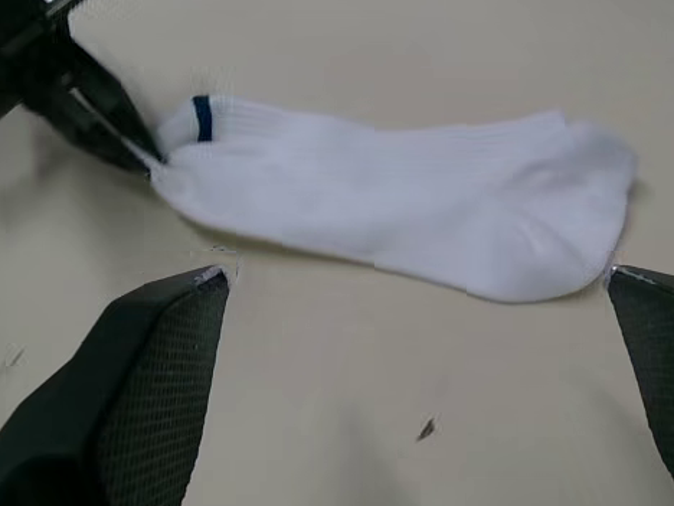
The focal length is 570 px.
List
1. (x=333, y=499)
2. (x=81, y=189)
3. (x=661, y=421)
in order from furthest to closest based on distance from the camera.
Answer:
(x=81, y=189) → (x=333, y=499) → (x=661, y=421)

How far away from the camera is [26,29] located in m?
0.23

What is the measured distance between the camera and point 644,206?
0.20m

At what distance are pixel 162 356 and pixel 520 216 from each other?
0.16 meters

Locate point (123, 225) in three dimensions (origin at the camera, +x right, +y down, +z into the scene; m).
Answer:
(-0.091, -0.012, 0.246)

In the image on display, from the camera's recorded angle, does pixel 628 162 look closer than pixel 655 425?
No

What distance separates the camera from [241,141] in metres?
0.26

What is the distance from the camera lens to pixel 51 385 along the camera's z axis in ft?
0.21

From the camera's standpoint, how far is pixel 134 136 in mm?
242

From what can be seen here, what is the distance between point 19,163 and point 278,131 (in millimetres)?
136

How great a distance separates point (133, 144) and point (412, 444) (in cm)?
16.9

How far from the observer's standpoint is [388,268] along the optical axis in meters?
0.20

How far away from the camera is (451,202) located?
21.7 centimetres

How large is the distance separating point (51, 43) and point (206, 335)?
206mm

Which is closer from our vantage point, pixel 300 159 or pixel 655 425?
pixel 655 425

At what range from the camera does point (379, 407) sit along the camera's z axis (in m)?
0.17

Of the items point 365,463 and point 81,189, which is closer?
point 365,463

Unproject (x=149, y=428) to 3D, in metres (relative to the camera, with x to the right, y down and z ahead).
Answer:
(-0.022, 0.021, 0.069)

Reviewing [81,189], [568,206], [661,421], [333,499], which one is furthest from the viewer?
[81,189]

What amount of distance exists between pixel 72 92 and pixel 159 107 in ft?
0.20

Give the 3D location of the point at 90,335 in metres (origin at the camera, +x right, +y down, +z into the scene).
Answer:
(-0.030, 0.010, 0.071)

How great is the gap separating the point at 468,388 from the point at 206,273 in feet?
0.34

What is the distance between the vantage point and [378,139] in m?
0.25
